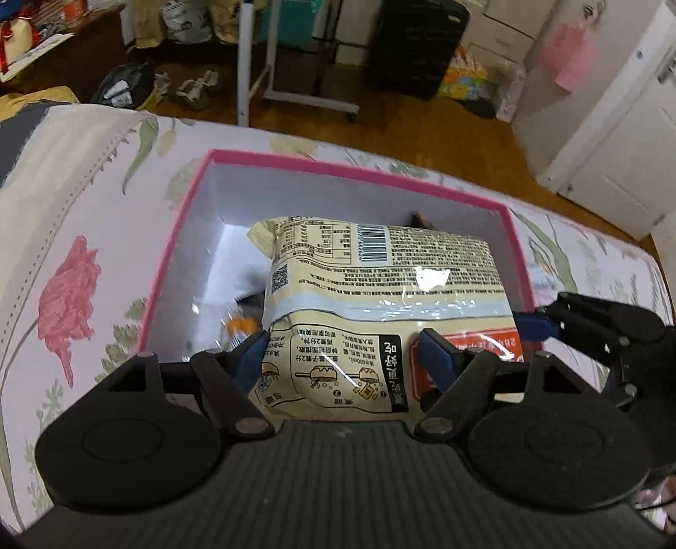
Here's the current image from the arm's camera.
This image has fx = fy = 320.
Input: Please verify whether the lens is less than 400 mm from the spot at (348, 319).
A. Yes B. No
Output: A
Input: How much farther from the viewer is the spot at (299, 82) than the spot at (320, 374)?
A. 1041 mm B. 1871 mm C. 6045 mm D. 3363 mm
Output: A
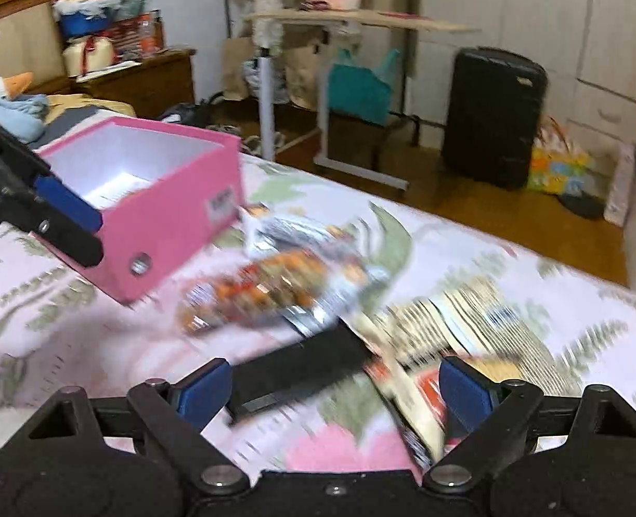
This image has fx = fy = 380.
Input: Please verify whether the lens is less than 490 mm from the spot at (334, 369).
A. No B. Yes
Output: B
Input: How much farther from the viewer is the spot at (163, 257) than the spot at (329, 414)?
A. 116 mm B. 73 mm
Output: A
